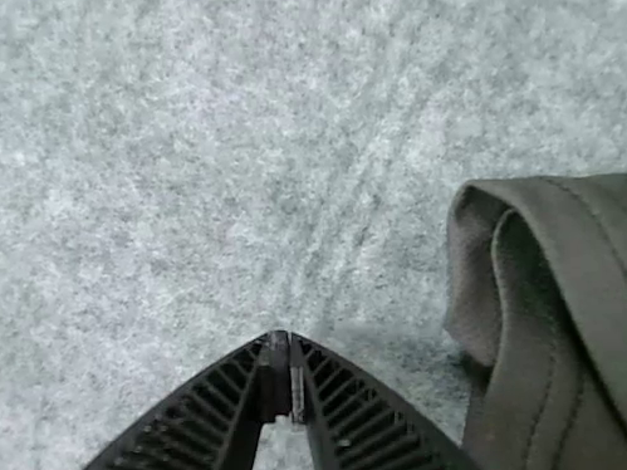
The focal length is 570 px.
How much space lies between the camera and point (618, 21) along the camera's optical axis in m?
0.12

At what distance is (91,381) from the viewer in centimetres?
14.2

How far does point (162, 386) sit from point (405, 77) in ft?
0.31

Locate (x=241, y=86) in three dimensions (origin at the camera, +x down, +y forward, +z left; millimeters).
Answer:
(-36, 140, 17)

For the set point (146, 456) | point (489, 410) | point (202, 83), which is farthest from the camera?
point (202, 83)

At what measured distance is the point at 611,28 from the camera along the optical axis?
124 mm

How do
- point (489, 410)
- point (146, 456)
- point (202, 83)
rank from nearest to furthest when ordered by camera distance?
1. point (146, 456)
2. point (489, 410)
3. point (202, 83)

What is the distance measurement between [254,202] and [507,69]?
0.06m

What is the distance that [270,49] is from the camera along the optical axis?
0.455 ft

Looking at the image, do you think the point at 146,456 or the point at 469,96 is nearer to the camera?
the point at 146,456

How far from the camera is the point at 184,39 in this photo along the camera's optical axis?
0.469ft

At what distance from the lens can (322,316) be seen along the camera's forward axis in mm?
133

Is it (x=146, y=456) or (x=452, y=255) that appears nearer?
(x=146, y=456)

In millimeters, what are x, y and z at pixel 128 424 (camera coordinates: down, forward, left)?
(47, 140, 45)

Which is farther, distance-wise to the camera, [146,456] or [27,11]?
[27,11]

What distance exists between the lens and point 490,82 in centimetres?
12.9

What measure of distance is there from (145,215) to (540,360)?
9.6cm

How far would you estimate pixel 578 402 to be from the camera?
111 millimetres

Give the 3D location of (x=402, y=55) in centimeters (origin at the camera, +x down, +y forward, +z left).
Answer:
(-4.1, 13.3, -2.0)

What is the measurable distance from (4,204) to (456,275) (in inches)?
4.55

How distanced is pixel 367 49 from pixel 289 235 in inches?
1.84

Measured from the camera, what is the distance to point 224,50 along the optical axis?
0.462ft

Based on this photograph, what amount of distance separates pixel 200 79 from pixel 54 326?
72 millimetres
